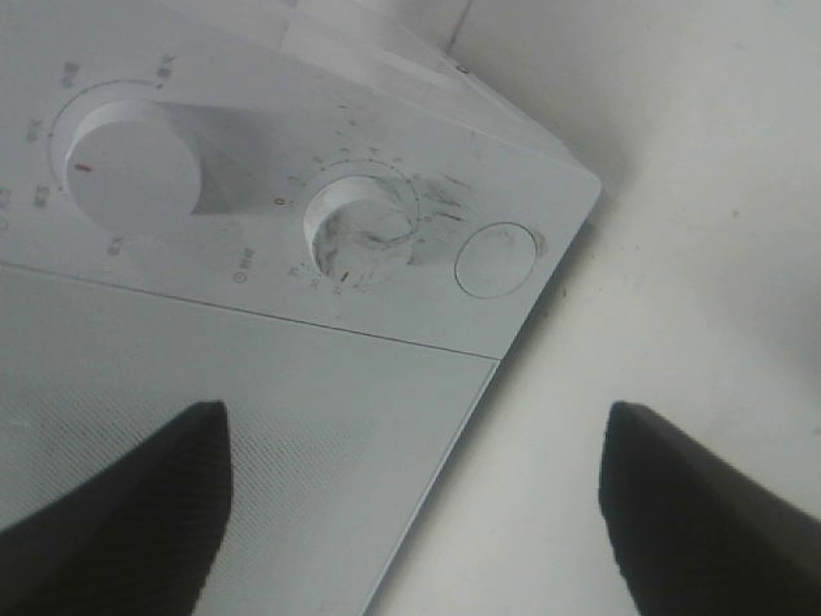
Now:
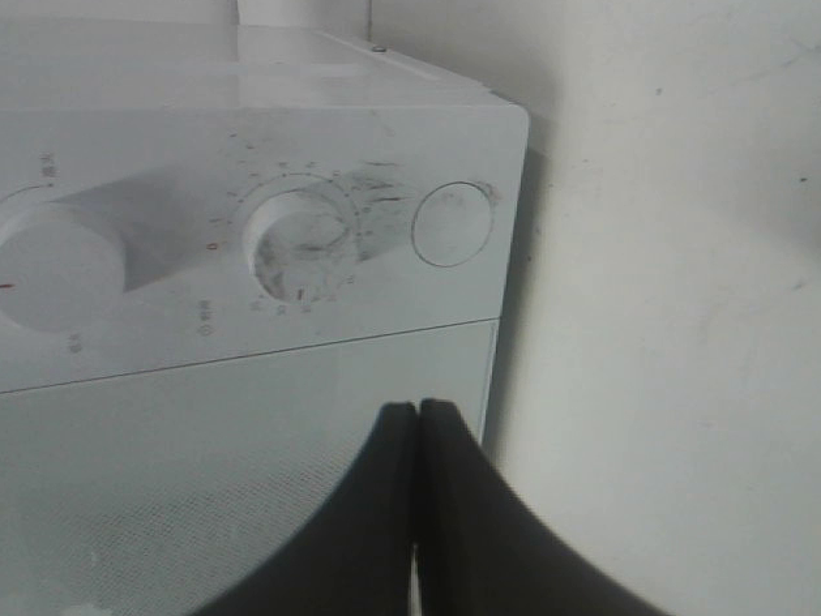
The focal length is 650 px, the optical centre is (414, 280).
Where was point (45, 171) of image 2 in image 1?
[160, 71]
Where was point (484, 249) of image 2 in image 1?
[514, 293]
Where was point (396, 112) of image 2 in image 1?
[491, 141]
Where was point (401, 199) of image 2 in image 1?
[461, 220]
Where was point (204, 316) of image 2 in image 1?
[243, 263]
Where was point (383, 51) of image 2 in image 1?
[466, 73]
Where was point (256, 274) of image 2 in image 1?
[313, 243]
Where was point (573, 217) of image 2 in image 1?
[606, 293]
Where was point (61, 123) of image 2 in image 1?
[195, 36]
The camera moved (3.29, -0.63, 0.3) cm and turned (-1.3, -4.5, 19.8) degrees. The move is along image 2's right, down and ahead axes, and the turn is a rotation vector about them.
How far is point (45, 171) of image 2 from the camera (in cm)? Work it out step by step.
Same point in image 1: (160, 71)
Lens distortion: small
With the camera's turn undone = (160, 71) rotated by (1.3, 4.5, -19.8) degrees = (159, 149)
Disparity in x = 159 − 45 = 114 px
Pixels from centre = 159 − 414 = -255 px
Depth = (focal length × move right − pixels from centre × move ahead) ÷ disparity = (650 × 3.29 − (-255) × 0.3) ÷ 114 = (2138.5 − (-76.5)) ÷ 114 = 2215 ÷ 114 = 19.4 cm
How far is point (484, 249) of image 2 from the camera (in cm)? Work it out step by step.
Same point in image 1: (514, 293)
Lens distortion: small
With the camera's turn undone = (514, 293) rotated by (1.3, 4.5, -19.8) degrees = (562, 235)
Disparity in x = 562 − 484 = 78 px
Pixels from centre = 562 − 414 = 148 px
Depth = (focal length × move right − pixels from centre × move ahead) ÷ disparity = (650 × 3.29 − 148 × 0.3) ÷ 78 = (2138.5 − 44.4) ÷ 78 = 2094.1 ÷ 78 = 26.8 cm
